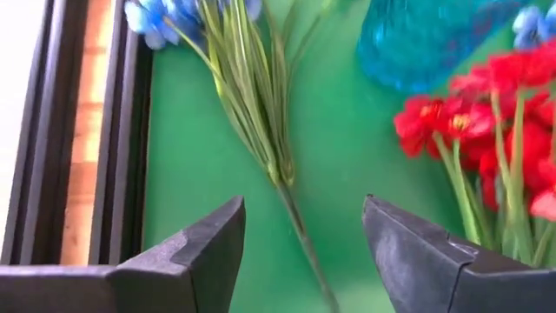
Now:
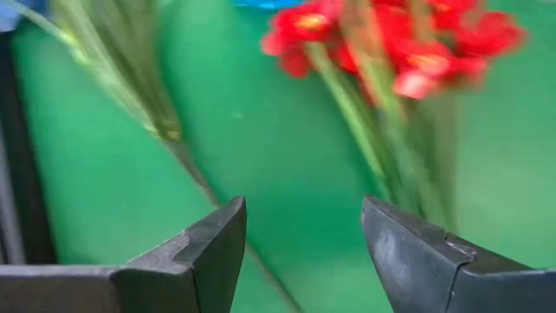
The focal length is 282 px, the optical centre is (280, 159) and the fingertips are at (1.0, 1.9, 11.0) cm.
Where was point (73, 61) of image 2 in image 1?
[215, 89]
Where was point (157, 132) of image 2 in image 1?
[275, 175]
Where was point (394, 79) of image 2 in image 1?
[533, 200]
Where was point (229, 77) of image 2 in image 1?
[348, 141]
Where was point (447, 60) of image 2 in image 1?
out of view
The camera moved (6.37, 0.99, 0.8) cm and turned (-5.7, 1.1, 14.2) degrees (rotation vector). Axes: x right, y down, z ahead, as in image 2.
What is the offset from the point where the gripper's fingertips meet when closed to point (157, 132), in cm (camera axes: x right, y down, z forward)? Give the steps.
In image 1: (275, 175)
Lens distortion: small
With the camera's turn undone = (275, 175) rotated by (5.7, -1.1, -14.2) degrees = (270, 149)
Parallax in x = 270 - 157 = 113 px
Pixels from centre = 270 - 280 = -10 px
Depth = (focal length * move right - pixels from centre * move ahead) / parallax = (282 * 6.37 - (-10) * 0.8) / 113 = (1796.34 - (-8)) / 113 = 1804.34 / 113 = 16.0 cm
Right of the camera = (x - centre x) * depth / focal length = (157 - 280) * 16.0 / 282 = -7.0 cm
Down from the camera = (y - centre y) * depth / focal length = (132 - 159) * 16.0 / 282 = -1.5 cm
Offset = (right, down, depth) - fingertips = (-7.0, -1.5, 16.0) - (1.0, 1.9, 11.0) = (-8.0, -3.4, 5.0) cm
If I closed now, would that point be between the fingertips? no
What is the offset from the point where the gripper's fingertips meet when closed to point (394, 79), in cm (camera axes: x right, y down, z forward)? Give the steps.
In image 1: (533, 200)
Lens distortion: small
With the camera's turn undone = (533, 200) rotated by (5.7, -1.1, -14.2) degrees = (523, 110)
Parallax in x = 523 - 394 = 129 px
Pixels from centre = 523 - 280 = 243 px
Depth = (focal length * move right - pixels from centre * move ahead) / parallax = (282 * 6.37 - 243 * 0.8) / 129 = (1796.34 - 194.4) / 129 = 1601.94 / 129 = 12.4 cm
Right of the camera = (x - centre x) * depth / focal length = (394 - 280) * 12.4 / 282 = 5.0 cm
Down from the camera = (y - centre y) * depth / focal length = (79 - 159) * 12.4 / 282 = -3.5 cm
Offset = (right, down, depth) - fingertips = (5.0, -3.5, 12.4) - (1.0, 1.9, 11.0) = (4.0, -5.4, 1.4) cm
If I closed now, would that point be between the fingertips? no
